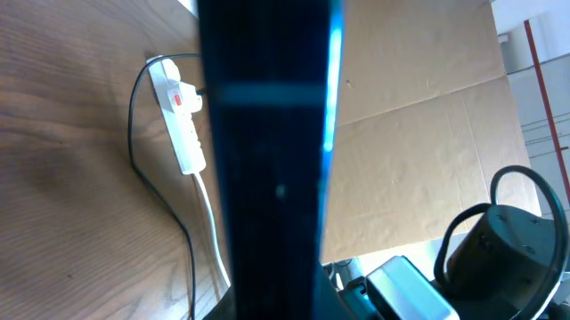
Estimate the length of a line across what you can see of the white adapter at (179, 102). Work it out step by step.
Real span ≈ 19.5 cm
Opposite edges: (166, 60), (202, 169)
Span in the image = sqrt((202 - 166)^2 + (169 - 60)^2) = 115 px
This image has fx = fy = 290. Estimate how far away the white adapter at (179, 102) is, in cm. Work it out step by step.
Distance from the camera = focal length * real span / span in the image = 290 * 19.5 / 115 = 49.2 cm
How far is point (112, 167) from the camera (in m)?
0.342
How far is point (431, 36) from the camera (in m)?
0.772
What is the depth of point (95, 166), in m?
0.317
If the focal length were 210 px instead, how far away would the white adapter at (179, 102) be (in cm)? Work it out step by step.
Distance from the camera = focal length * real span / span in the image = 210 * 19.5 / 115 = 35.6 cm
